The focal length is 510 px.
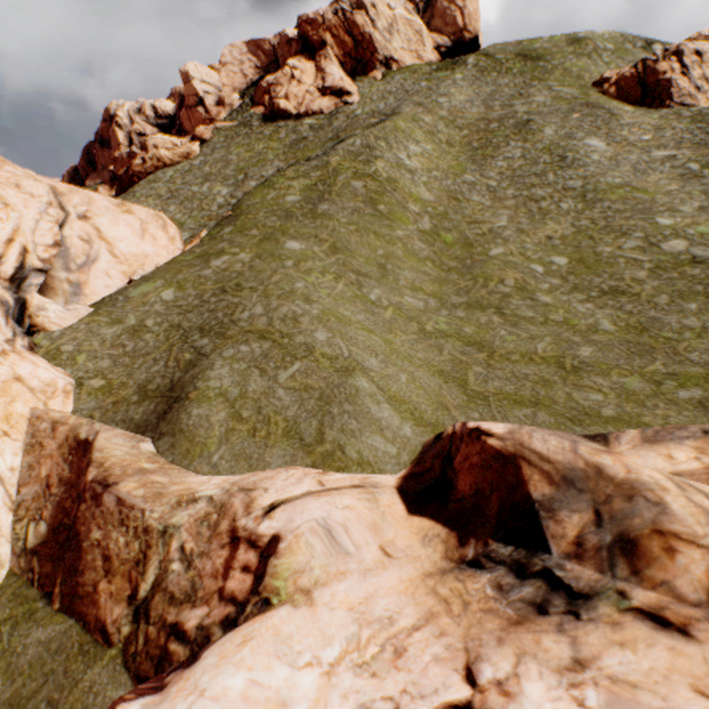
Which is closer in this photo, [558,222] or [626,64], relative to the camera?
[558,222]

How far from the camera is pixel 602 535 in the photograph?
1039cm

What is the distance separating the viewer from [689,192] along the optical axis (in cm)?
3232

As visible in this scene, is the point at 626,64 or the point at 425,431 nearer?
the point at 425,431

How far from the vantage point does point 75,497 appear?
15227 millimetres

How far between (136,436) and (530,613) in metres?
12.9

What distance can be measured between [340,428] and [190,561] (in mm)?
6033

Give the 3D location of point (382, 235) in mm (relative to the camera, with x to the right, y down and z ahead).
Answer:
(1616, -6969, 30091)

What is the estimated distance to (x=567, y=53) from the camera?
215ft

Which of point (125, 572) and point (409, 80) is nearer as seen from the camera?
point (125, 572)

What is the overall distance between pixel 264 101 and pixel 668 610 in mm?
72922

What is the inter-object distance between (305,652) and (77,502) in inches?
364

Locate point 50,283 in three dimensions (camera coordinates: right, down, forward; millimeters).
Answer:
(-15207, -3540, 25259)

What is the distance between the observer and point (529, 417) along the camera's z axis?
58.6ft

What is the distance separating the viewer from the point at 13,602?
1359cm

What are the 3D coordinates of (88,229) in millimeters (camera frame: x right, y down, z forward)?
(-14596, -6864, 27804)

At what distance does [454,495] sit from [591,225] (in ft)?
78.2

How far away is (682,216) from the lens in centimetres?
2976

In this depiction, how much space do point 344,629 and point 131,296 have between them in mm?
21509

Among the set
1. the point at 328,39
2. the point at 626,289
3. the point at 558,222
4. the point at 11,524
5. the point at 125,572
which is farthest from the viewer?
the point at 328,39

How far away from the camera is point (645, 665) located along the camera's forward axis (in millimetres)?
8036

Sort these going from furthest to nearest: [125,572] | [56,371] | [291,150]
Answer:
[291,150] > [56,371] > [125,572]

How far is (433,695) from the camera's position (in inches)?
315
